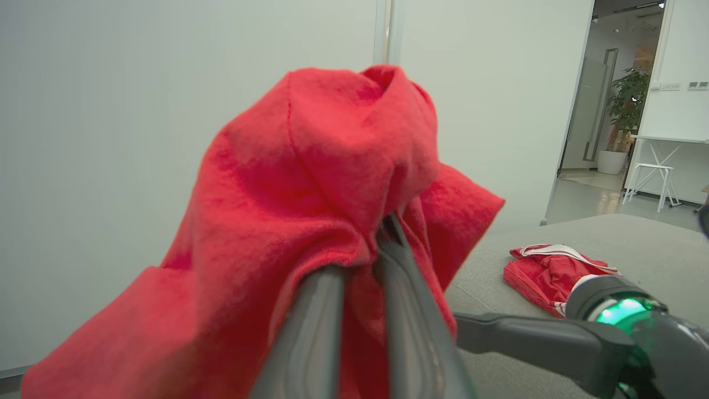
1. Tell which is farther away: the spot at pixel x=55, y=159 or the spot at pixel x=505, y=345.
The spot at pixel x=55, y=159
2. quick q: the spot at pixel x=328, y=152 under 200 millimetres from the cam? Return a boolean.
True
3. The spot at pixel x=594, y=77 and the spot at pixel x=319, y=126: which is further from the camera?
The spot at pixel x=594, y=77
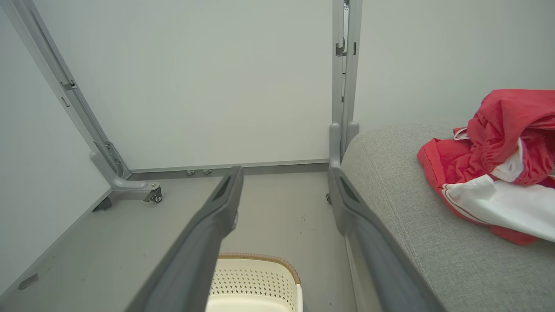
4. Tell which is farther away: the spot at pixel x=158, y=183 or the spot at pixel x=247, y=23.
The spot at pixel x=158, y=183
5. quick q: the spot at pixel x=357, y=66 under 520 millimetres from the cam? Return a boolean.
False
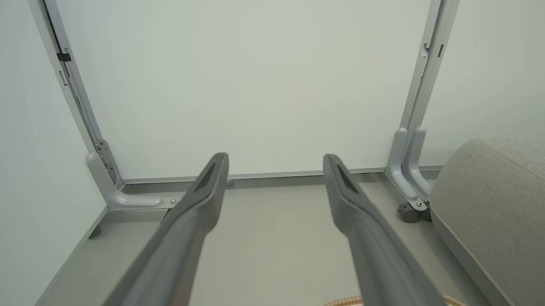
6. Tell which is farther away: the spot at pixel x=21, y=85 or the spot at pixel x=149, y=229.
The spot at pixel x=149, y=229
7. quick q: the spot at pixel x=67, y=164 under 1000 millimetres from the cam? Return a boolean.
True
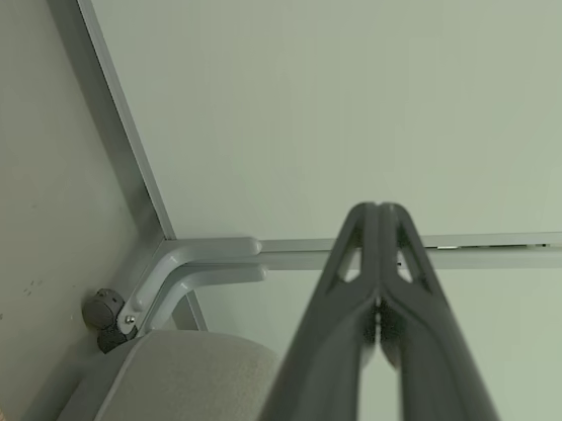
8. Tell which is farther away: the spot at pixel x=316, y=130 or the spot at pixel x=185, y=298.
The spot at pixel x=185, y=298
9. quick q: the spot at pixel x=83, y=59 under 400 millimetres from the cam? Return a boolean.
False
